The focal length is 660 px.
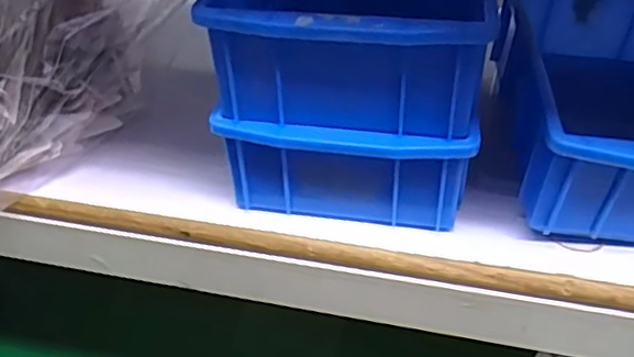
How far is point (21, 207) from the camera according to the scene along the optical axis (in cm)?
38.4

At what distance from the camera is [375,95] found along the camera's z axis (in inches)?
11.89

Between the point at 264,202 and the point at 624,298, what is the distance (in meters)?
0.188

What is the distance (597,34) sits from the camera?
1.484 feet

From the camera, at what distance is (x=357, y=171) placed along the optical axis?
0.334 meters

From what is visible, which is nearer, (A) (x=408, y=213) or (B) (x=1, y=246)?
(A) (x=408, y=213)

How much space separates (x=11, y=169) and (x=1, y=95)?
0.048 metres

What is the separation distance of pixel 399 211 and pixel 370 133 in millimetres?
51

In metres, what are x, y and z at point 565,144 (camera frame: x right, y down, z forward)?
(0.110, -0.015, 0.293)

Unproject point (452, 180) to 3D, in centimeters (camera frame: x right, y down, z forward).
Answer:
(6.7, 0.1, 32.8)

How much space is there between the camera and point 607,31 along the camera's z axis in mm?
451

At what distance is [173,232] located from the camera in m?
0.369

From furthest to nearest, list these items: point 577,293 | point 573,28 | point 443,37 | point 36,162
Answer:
1. point 573,28
2. point 36,162
3. point 577,293
4. point 443,37

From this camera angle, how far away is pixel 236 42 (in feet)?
0.964

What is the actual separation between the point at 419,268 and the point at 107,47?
229 mm

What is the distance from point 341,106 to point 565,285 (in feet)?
0.465

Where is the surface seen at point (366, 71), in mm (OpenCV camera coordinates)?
(22, -48, 294)

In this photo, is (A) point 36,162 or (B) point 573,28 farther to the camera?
(B) point 573,28

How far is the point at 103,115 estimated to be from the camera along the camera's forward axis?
1.361 ft

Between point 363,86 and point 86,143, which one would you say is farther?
point 86,143

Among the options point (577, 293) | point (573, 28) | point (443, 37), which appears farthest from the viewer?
point (573, 28)

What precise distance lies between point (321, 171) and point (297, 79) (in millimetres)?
56

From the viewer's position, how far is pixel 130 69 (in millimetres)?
414
